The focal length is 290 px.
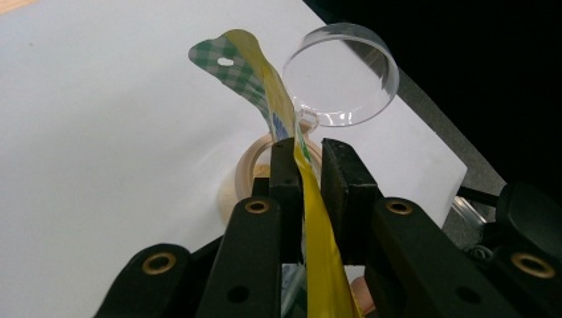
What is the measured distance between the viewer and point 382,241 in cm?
7.0

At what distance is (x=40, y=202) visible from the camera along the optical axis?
22.9cm

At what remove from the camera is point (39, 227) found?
0.732ft

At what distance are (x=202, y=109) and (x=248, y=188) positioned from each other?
0.466 feet

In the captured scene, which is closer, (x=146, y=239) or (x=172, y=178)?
(x=146, y=239)

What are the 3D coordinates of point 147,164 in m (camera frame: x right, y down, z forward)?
(-0.124, 0.006, 0.269)

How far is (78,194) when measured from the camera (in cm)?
24.0

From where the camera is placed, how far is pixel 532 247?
0.34 m

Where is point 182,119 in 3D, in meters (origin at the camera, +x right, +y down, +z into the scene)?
(-0.101, -0.040, 0.296)

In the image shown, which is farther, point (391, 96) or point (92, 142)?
point (92, 142)

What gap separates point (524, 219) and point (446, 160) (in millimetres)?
117

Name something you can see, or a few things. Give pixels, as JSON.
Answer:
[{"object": "tape roll", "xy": [248, 174]}]

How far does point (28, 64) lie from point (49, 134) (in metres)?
0.07

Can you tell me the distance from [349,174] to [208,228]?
0.706ft

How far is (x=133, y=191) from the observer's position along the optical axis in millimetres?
257

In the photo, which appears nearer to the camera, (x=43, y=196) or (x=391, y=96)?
(x=391, y=96)

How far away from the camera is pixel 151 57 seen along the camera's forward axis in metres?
0.30

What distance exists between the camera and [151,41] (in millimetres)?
311
